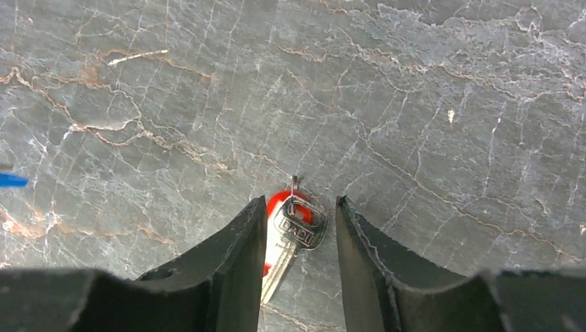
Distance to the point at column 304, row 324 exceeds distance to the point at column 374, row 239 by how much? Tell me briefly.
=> That's about 7.5 centimeters.
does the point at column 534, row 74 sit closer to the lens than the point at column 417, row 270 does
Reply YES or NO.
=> NO.
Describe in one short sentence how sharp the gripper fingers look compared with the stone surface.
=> The gripper fingers look blurrier than the stone surface.
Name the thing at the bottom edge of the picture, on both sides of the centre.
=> The dark gripper's fingers
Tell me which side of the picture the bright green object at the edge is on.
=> It's blue, not green, and on the left edge.
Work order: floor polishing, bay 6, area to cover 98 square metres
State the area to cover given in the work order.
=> 98 square metres
